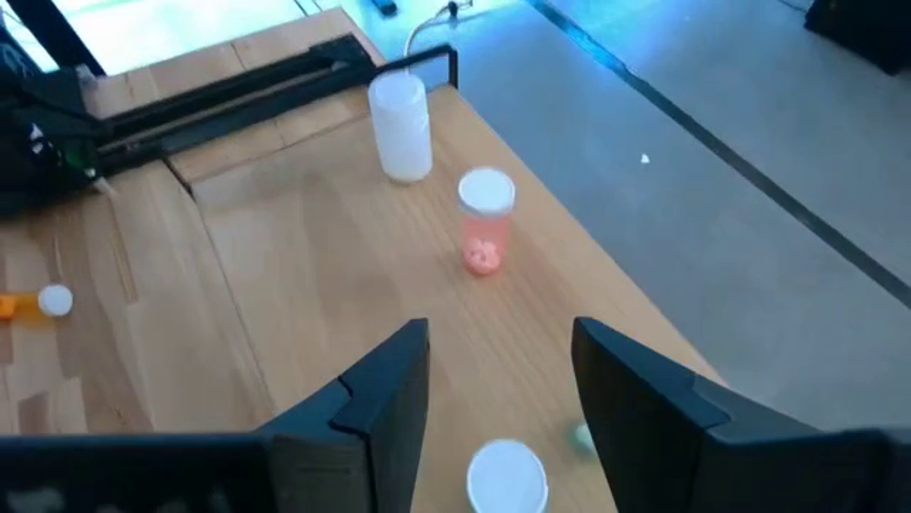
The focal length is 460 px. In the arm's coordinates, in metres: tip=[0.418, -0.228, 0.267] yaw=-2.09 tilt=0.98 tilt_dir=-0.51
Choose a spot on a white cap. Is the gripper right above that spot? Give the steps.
White cap: at (507, 478)
Where the gripper would land: (489, 456)
Offset right in the picture ≈ 0.002 m
Offset up in the picture ≈ -0.020 m
Picture right, in the arm's axes = (cos(yaw), sin(yaw)) = (cos(-2.09), sin(-2.09)) = (-0.496, -0.868)
Picture up, in the arm's axes = (-sin(yaw), cos(yaw)) = (0.868, -0.496)
Move = offset right * picture right + offset up * picture up = 0.002 * (-0.496, -0.868) + (-0.020) * (0.868, -0.496) = (-0.018, 0.008) m
Goal = tip + move = (0.418, -0.228) + (-0.018, 0.008) = (0.400, -0.220) m
Length of the move = sqrt((-0.018)^2 + 0.008^2) = 0.01970 m
Lined up (within 0.02 m)? 0.01970 < 0.02, so yes
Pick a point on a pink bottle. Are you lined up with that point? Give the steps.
Pink bottle: at (486, 184)
Where the gripper would land: (489, 456)
Offset right in the picture ≈ -0.002 m
Offset up in the picture ≈ 0.107 m
Picture right, in the arm's axes = (cos(yaw), sin(yaw)) = (cos(-2.09), sin(-2.09)) = (-0.496, -0.868)
Picture up, in the arm's axes = (-sin(yaw), cos(yaw)) = (0.868, -0.496)
Move = offset right * picture right + offset up * picture up = -0.002 * (-0.496, -0.868) + 0.107 * (0.868, -0.496) = (0.094, -0.051) m
Goal = tip + move = (0.418, -0.228) + (0.094, -0.051) = (0.512, -0.279) m
Length of the move = sqrt(0.094^2 + (-0.051)^2) = 0.107 m
Lined up (within 0.02 m)? 0.107 >= 0.02, so no
